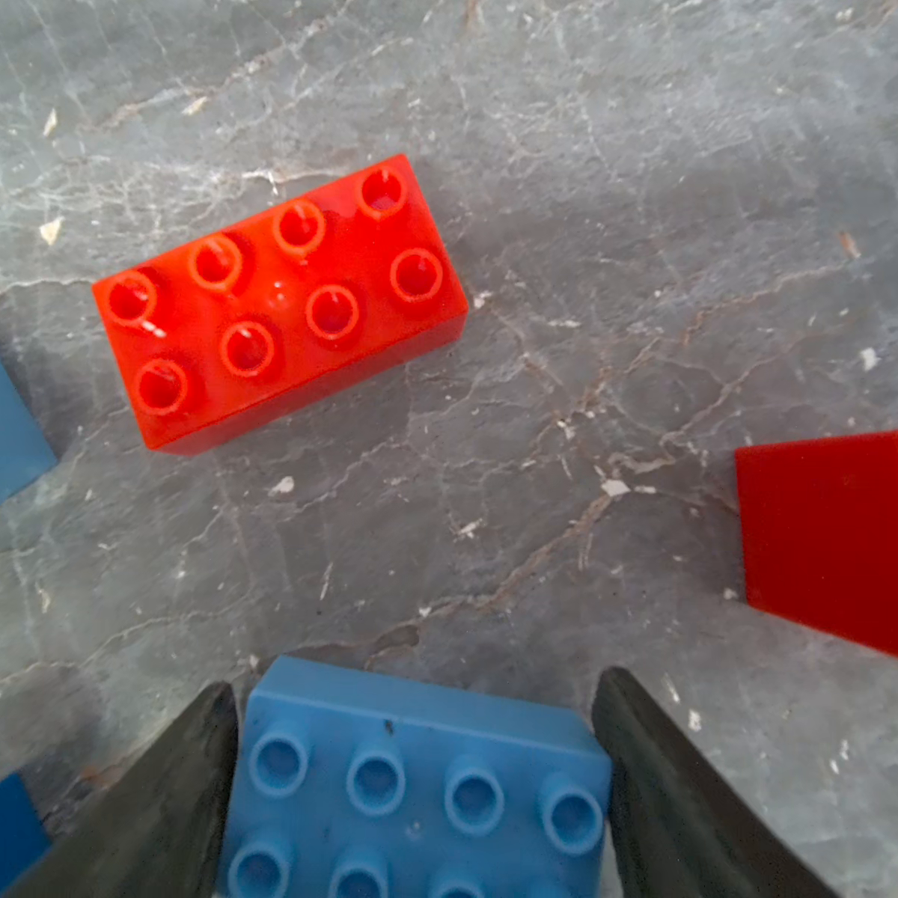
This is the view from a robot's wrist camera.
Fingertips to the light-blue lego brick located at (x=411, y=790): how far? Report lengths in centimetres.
I'd put it at 1.5 cm.

